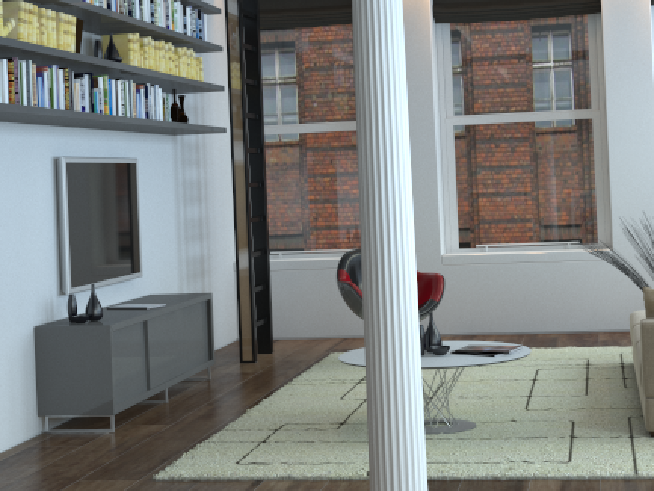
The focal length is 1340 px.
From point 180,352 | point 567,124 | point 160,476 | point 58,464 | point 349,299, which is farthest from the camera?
point 567,124

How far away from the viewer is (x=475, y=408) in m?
7.66

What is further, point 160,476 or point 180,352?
point 180,352

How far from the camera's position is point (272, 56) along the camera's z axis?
11879 millimetres

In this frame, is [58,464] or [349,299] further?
[349,299]

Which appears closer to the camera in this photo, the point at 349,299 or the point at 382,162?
the point at 382,162

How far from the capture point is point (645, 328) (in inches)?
260

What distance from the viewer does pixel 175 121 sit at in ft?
29.8

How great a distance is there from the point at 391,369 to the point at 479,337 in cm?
698

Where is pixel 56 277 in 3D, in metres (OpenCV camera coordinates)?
(-1.58, 0.18, 7.90)

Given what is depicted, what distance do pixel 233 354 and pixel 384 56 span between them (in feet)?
22.3

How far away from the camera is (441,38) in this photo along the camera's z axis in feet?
37.8

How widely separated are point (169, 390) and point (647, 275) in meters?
4.22

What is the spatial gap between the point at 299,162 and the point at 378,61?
25.1 feet

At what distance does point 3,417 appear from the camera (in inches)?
282

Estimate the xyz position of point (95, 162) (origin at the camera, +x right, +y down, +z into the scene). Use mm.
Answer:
(-1442, -521, 8377)

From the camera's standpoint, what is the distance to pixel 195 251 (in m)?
10.6

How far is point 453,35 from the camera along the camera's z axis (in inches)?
455

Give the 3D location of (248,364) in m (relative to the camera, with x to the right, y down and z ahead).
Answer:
(-0.59, 0.89, 10.11)

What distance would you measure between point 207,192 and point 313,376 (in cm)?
239

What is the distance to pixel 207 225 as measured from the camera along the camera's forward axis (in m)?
10.9

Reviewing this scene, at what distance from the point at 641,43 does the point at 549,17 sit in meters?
0.84

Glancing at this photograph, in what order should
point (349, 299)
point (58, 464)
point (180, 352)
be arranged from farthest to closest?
point (349, 299) > point (180, 352) > point (58, 464)
